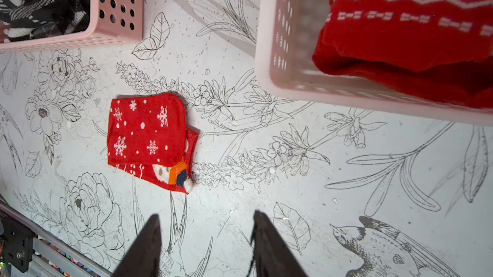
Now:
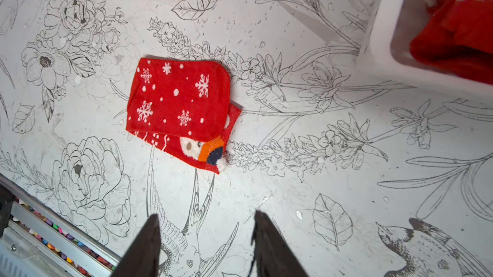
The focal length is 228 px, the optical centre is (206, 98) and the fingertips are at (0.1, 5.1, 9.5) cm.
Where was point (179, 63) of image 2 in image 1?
[142, 98]
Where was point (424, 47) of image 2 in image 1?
[322, 60]
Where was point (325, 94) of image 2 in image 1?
[266, 108]
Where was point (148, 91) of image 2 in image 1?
[121, 127]
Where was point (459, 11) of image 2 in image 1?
[328, 30]
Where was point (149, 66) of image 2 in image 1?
[119, 105]
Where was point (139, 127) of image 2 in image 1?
[117, 160]
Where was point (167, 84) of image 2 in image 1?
[135, 119]
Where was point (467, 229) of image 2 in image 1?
[414, 221]
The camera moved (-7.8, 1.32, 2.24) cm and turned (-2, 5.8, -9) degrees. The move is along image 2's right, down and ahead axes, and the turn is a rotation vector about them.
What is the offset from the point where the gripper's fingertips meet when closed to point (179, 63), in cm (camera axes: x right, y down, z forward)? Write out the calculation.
In image 1: (142, 98)
Lens distortion: small
Without the rotation = (142, 98) rotated by (2, -5.8, 9) degrees = (118, 78)
Parallax in x = 118 - 179 = -61 px
Pixels from centre = 118 - 206 = -88 px
Depth = (focal length * move right - pixels from centre * move ahead) / parallax = (228 * (-7.8) - (-88) * 2.24) / (-61) = (-1778.4 - (-197.12)) / (-61) = -1581.28 / (-61) = 25.9 cm
Right of the camera ~ -3.1 cm
Down from the camera ~ -3.7 cm
From the fingertips = (right, down, depth) - fingertips = (-3.1, -3.7, 25.9) - (0.1, 5.1, 9.5) = (-3.2, -8.8, 16.4) cm
Is that point where the fingertips would close? no
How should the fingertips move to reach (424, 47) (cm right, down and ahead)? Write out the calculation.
In image 1: (322, 60)
Lens distortion: small
Without the rotation = (322, 60) rotated by (2, -5.8, 9) degrees = (300, 70)
Parallax in x = 300 - 424 = -124 px
Pixels from centre = 300 - 206 = 94 px
Depth = (focal length * move right - pixels from centre * move ahead) / parallax = (228 * (-7.8) - 94 * 2.24) / (-124) = (-1778.4 - 210.56) / (-124) = -1988.96 / (-124) = 16.0 cm
Right of the camera ~ 15.4 cm
Down from the camera ~ -3.3 cm
From the fingertips = (right, down, depth) - fingertips = (15.4, -3.3, 16.0) - (0.1, 5.1, 9.5) = (15.3, -8.4, 6.5) cm
Is that point where the fingertips would close? no
